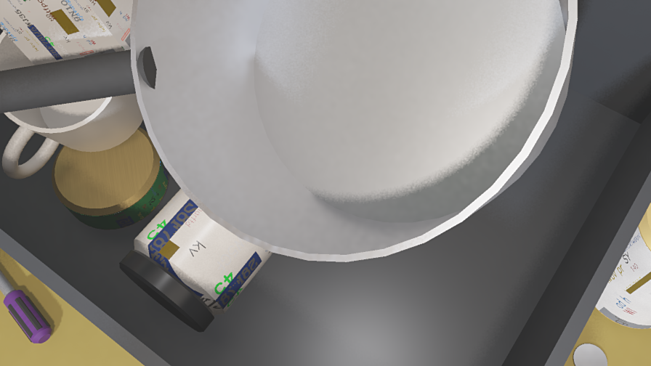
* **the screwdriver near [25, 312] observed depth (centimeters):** 45.1
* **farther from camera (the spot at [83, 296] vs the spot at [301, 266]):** spot at [301, 266]
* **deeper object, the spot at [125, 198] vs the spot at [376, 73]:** spot at [125, 198]
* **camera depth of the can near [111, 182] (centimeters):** 47.4
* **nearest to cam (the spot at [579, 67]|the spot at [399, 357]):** spot at [399, 357]
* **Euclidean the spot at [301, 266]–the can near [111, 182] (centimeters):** 16.0
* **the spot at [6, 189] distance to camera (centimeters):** 51.4
